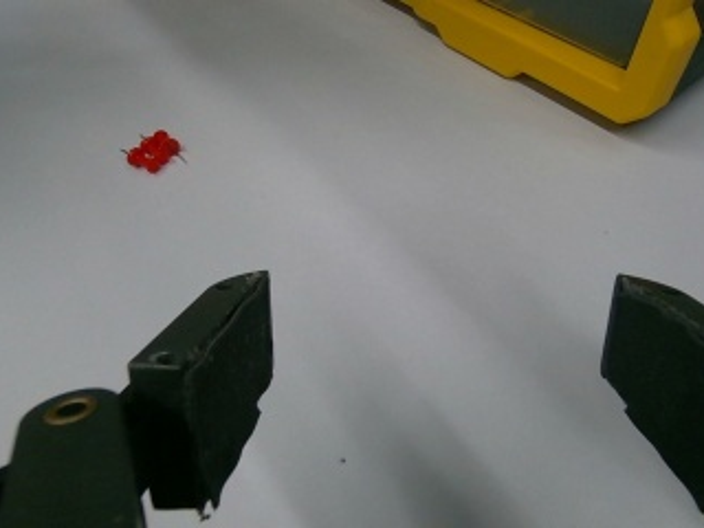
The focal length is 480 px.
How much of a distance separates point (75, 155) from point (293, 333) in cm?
16.5

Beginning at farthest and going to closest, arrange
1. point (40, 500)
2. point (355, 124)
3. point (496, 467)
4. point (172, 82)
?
1. point (172, 82)
2. point (355, 124)
3. point (496, 467)
4. point (40, 500)

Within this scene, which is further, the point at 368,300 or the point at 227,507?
the point at 368,300

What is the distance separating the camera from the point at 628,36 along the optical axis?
0.652ft

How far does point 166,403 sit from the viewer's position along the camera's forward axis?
68 millimetres

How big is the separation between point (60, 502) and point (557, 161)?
214 mm

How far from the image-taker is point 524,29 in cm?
23.7

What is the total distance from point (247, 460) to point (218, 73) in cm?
22.3

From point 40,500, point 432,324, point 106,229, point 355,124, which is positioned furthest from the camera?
point 355,124

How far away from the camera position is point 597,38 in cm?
21.2

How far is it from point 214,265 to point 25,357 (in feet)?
0.242

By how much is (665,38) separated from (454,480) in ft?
0.599

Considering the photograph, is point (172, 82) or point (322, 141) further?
point (172, 82)

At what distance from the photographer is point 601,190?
19.8 cm

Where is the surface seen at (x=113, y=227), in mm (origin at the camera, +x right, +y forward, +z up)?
(-104, 219, 16)

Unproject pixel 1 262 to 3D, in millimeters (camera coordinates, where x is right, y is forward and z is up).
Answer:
(-149, 215, 0)

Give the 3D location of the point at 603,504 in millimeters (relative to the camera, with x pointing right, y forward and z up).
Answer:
(71, 129, -68)

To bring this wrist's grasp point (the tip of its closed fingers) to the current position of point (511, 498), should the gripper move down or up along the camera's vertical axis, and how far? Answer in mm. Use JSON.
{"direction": "down", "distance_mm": 61}

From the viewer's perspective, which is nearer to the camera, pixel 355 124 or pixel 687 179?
pixel 687 179

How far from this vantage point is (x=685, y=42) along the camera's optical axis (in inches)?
6.95

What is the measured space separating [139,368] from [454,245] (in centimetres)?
14.2

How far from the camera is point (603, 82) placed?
20.8cm

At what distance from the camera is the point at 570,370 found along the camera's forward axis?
15.3 centimetres

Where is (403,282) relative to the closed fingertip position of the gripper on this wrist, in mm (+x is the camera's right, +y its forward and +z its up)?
(2, 70, -1)

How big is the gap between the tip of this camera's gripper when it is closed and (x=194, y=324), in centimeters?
5.5

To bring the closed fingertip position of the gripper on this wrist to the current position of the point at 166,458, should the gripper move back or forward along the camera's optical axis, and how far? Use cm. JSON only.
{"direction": "back", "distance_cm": 4.1}

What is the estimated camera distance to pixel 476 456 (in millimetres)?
141
